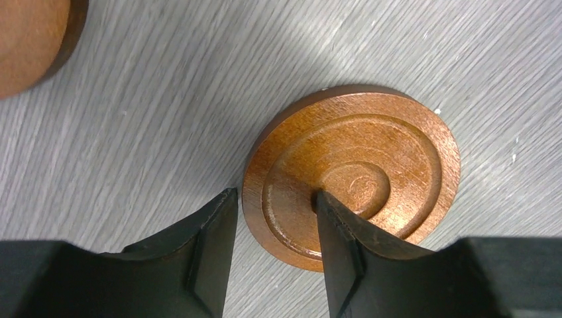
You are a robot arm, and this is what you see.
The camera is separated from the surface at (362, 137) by 12.9 cm.
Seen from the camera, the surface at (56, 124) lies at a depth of 12.9 cm.
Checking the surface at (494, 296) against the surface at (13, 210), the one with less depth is the surface at (494, 296).
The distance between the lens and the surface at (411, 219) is 15.4 cm.
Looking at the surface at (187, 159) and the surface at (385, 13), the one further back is the surface at (187, 159).
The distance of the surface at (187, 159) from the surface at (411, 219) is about 12.2 cm.
